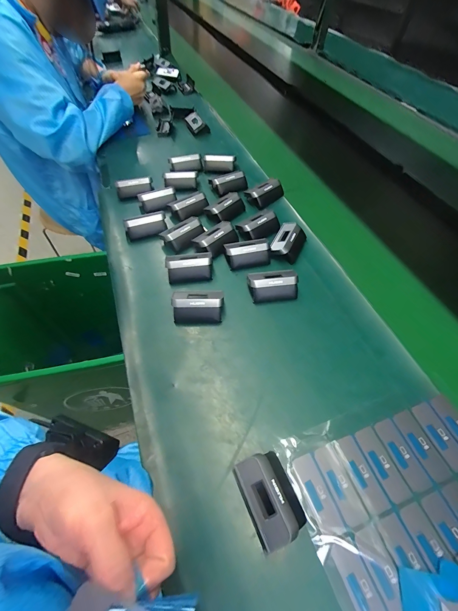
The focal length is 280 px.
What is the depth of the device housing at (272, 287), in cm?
42.1
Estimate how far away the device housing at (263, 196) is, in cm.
55.3
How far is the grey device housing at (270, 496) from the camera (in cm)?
27.0
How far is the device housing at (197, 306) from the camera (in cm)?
39.6
